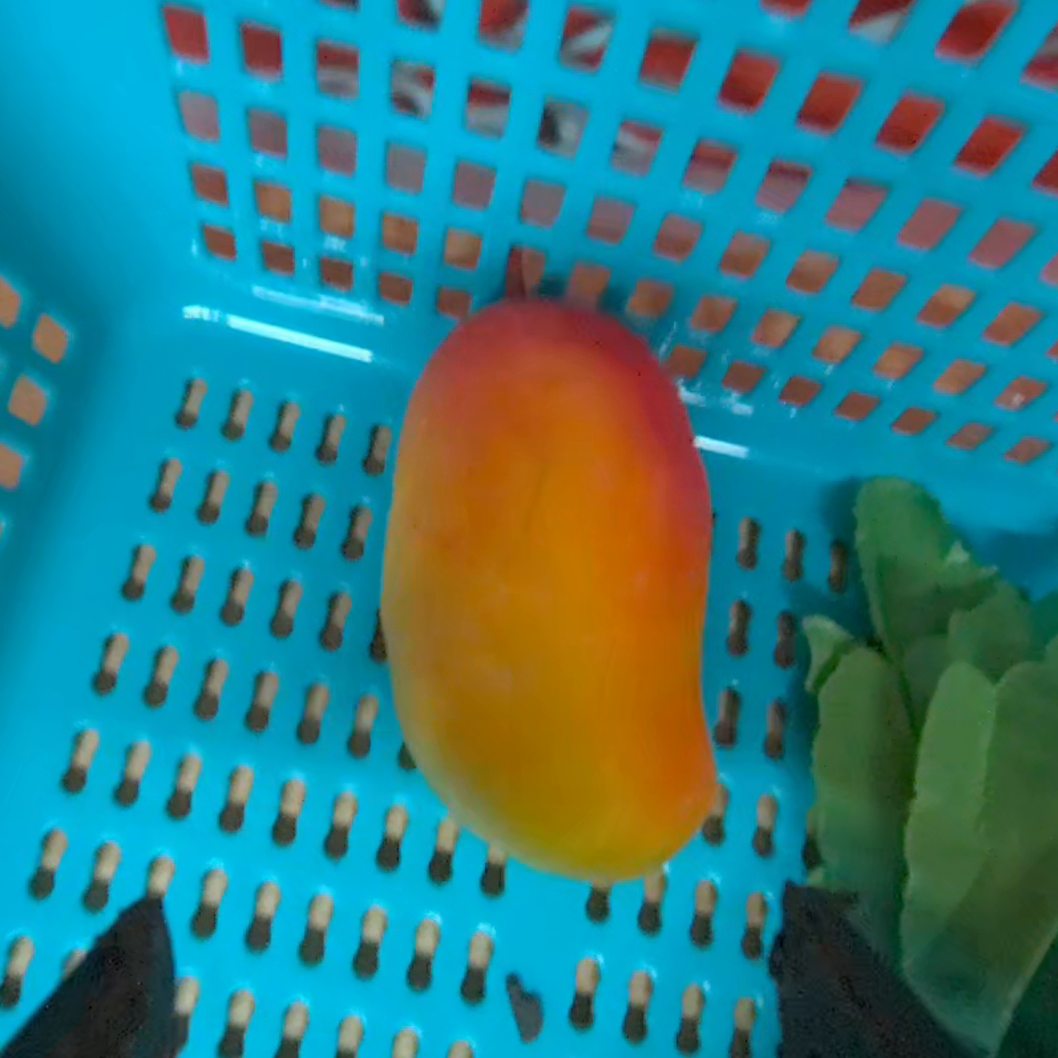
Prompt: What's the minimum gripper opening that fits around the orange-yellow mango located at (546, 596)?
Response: approximately 4.7 cm

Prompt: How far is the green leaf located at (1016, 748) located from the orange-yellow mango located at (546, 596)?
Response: approximately 8.6 cm

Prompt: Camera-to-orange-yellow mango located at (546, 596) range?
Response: approximately 11.9 cm

